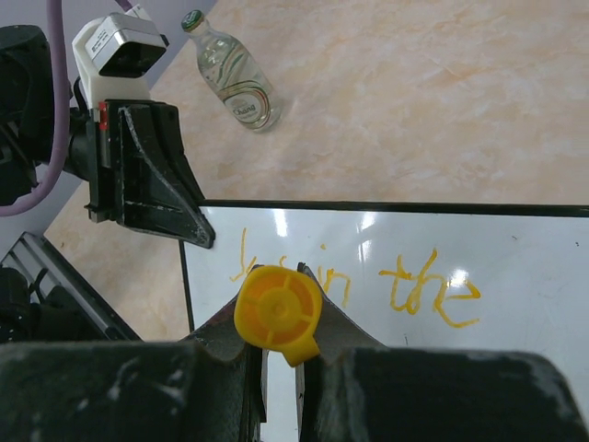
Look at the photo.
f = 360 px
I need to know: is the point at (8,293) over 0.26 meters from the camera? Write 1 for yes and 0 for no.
1
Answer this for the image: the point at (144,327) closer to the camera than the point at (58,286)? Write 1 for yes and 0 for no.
1
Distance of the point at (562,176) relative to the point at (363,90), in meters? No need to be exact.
0.25
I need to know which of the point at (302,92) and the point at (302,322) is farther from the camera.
point at (302,92)
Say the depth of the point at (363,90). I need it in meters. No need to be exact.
0.46
